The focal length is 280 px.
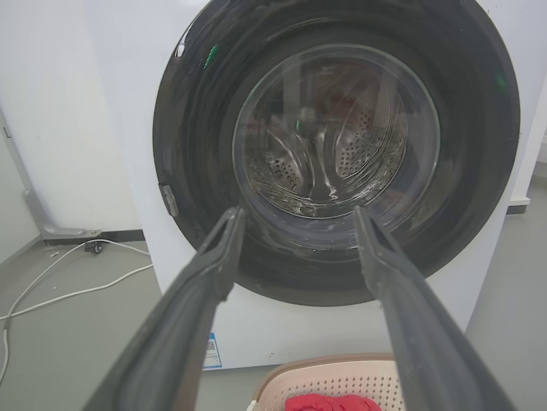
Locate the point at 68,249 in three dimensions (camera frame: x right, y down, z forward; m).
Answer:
(-0.806, 0.171, 1.172)

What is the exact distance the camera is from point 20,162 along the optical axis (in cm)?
104.2

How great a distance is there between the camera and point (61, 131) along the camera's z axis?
3.227 ft

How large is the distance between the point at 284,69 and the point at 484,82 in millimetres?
255

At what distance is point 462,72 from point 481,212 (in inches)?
8.16

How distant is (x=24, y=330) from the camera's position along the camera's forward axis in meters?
0.823

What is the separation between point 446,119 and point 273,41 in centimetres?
24.9

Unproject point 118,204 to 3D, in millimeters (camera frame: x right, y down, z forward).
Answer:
(-578, -6, 1106)

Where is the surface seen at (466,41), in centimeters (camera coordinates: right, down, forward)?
(22.5, -19.3, 29.4)

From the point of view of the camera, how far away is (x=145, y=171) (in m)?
0.415

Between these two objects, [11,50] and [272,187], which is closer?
[272,187]

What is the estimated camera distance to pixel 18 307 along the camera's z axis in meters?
0.904

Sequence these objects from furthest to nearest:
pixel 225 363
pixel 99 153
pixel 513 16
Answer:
1. pixel 99 153
2. pixel 225 363
3. pixel 513 16

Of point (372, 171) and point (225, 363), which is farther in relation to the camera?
point (225, 363)

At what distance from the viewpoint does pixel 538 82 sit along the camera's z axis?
34.2 centimetres

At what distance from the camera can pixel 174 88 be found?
0.342m

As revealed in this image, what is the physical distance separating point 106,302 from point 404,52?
993mm

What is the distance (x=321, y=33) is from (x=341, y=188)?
0.252 metres

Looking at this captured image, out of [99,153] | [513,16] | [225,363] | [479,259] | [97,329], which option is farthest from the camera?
[99,153]

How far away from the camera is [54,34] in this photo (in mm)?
837

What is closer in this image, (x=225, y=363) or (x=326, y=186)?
(x=326, y=186)

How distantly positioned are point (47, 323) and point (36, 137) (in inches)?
23.95

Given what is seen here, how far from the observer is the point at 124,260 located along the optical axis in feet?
3.527
